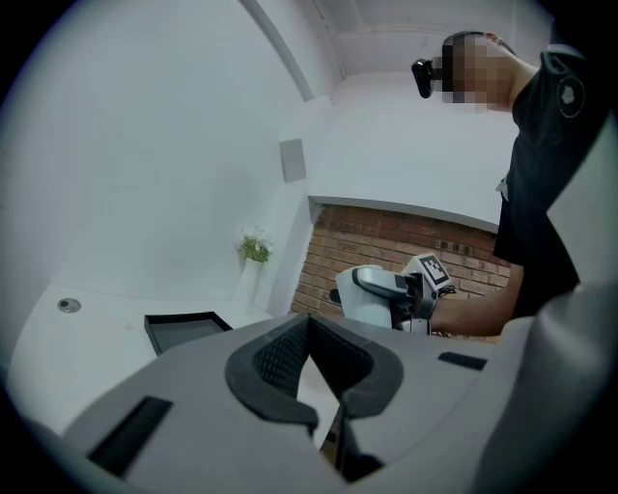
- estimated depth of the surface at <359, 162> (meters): 0.70
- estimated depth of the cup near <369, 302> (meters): 0.18
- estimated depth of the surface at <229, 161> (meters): 0.49
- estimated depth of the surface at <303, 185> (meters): 0.75
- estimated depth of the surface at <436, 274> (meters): 0.19
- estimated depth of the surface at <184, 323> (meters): 0.32
